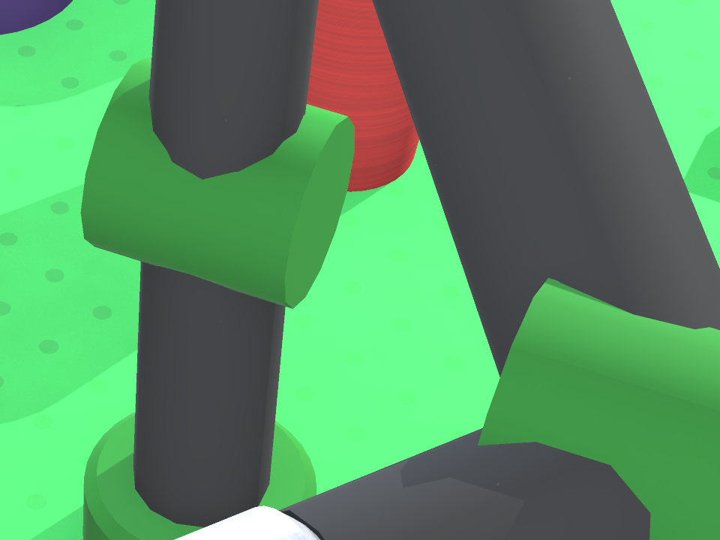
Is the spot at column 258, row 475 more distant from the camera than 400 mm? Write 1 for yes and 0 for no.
1
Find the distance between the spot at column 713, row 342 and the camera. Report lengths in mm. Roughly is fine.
Somewhere near 454 mm.
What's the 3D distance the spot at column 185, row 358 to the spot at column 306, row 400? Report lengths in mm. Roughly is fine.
Best guess: 149 mm.
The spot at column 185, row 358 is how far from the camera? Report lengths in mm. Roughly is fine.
789 mm, roughly.
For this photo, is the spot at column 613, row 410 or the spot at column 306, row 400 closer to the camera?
The nearer one is the spot at column 613, row 410.
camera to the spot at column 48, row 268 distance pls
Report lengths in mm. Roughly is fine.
969 mm from the camera.
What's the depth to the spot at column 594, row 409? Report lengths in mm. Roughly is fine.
Around 441 mm.
